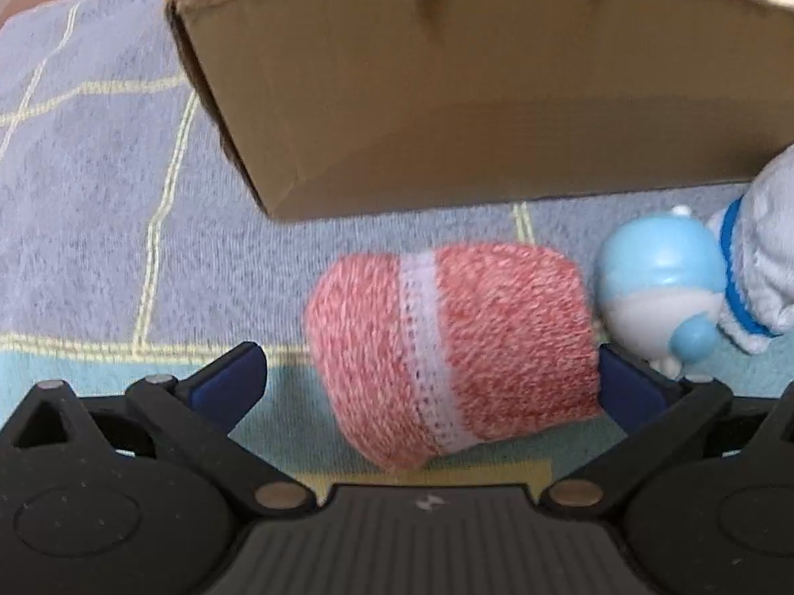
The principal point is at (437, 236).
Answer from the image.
What translation vector, in cm, points from the camera to the pink knitted sock? Axes: x right, y down, z forward.

(0.6, 3.2, 13.0)

